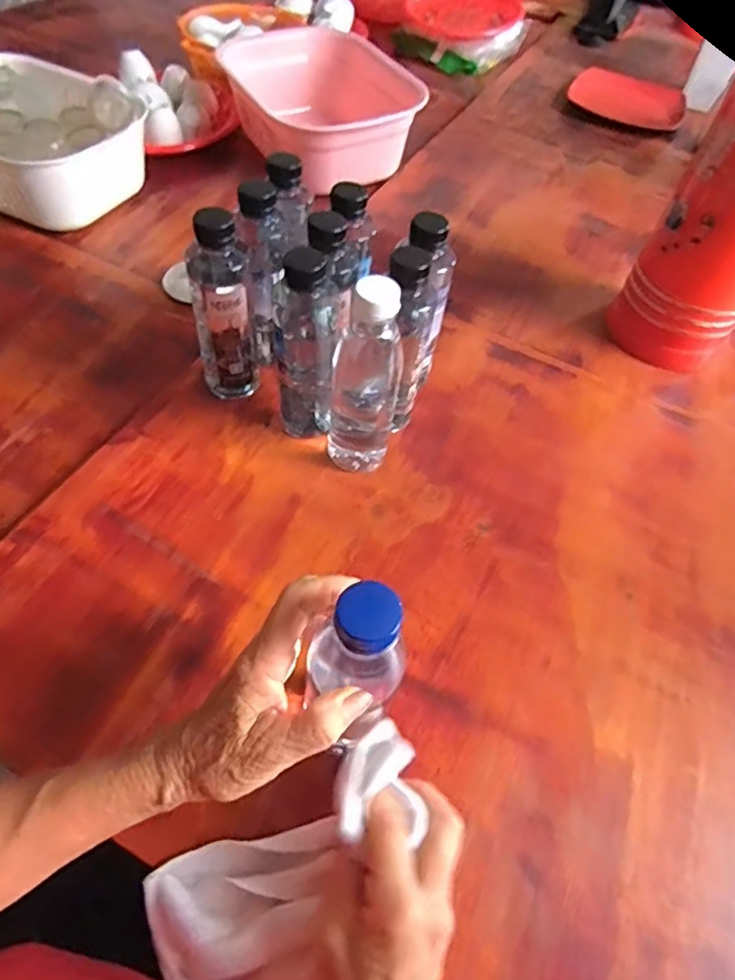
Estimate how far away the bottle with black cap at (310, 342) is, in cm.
50.5
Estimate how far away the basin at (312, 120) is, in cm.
87.6
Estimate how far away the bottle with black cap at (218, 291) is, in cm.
53.5
